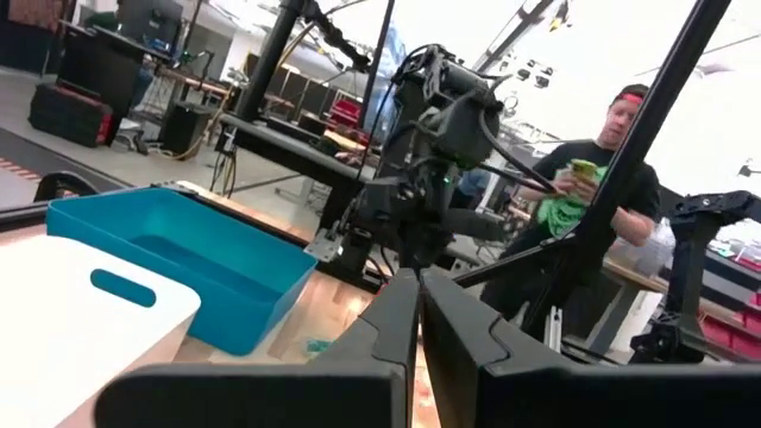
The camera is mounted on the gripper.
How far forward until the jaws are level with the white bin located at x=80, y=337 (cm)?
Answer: Approximately 16.3 centimetres.
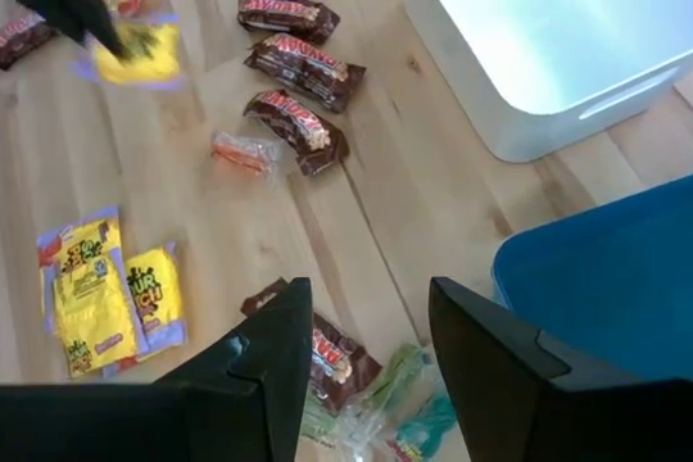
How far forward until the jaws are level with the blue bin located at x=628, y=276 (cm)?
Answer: Approximately 13.2 centimetres.
